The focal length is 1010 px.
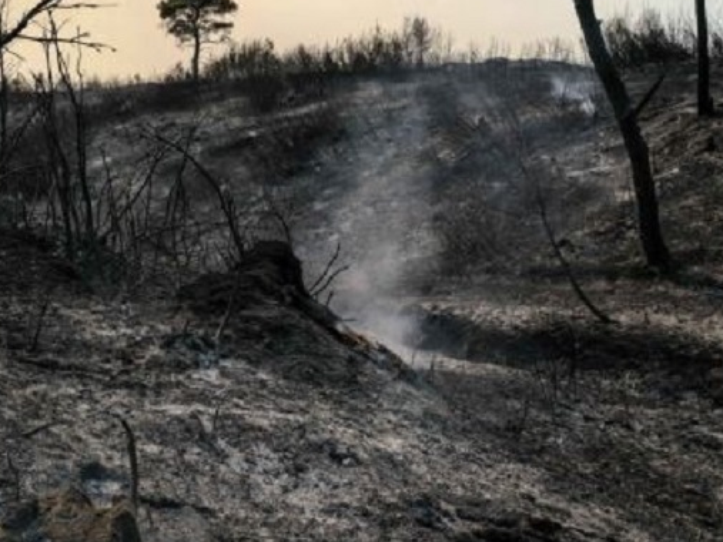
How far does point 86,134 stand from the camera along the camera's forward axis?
75.9 ft

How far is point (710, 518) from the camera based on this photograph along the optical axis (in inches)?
216

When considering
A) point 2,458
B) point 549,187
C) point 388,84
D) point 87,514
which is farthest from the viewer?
point 388,84

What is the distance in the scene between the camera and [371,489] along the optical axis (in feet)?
14.6

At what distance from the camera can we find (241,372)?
5.68 meters

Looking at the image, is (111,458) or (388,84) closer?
(111,458)

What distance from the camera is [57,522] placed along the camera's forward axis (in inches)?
113

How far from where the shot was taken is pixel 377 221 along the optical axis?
15929 mm

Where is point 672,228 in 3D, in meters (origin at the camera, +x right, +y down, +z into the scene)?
(3.97, -0.54, 12.86)

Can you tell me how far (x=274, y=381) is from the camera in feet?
18.7

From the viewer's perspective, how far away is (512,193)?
15857 millimetres

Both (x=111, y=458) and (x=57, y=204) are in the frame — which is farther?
(x=57, y=204)

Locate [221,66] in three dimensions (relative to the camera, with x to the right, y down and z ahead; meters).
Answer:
(-4.21, -6.16, 30.23)

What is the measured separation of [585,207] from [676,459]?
8403 mm

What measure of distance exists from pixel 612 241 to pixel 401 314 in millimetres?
3452

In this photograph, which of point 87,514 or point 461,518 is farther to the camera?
point 461,518

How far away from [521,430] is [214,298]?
2163 millimetres

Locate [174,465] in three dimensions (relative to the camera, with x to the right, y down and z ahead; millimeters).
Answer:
(-782, 815, 4211)

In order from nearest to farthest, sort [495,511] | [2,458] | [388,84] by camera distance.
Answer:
[2,458]
[495,511]
[388,84]

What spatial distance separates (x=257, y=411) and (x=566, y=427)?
95.1 inches

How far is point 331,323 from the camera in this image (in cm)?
712

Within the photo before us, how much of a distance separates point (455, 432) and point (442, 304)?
5.24 meters

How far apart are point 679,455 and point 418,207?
1007cm
